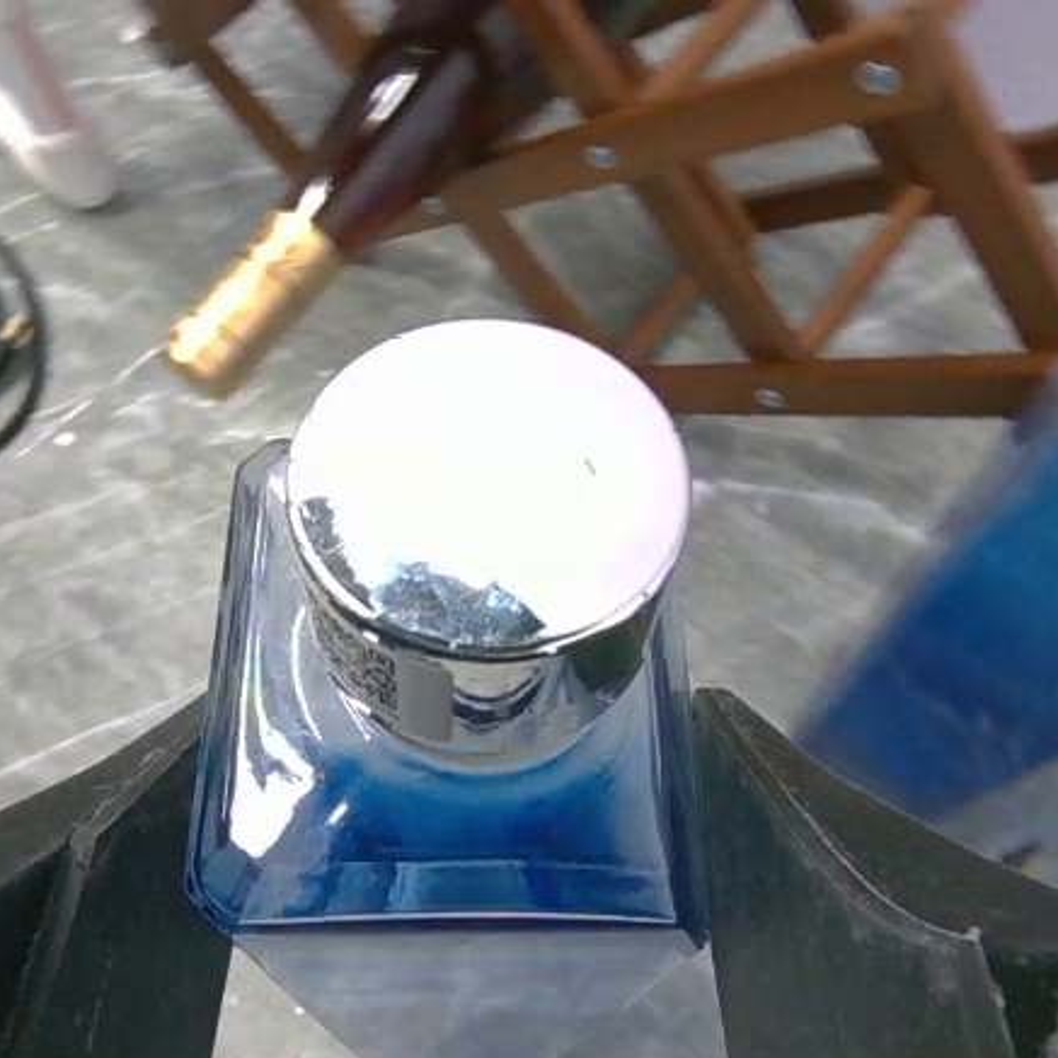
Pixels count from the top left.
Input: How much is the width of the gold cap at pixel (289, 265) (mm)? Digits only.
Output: 26
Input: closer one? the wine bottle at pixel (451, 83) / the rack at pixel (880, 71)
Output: rack
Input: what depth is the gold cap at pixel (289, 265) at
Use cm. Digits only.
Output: 34.4
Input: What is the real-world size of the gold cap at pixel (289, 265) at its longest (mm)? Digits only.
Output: 65
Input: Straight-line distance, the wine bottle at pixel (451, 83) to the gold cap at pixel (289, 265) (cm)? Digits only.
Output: 8.5
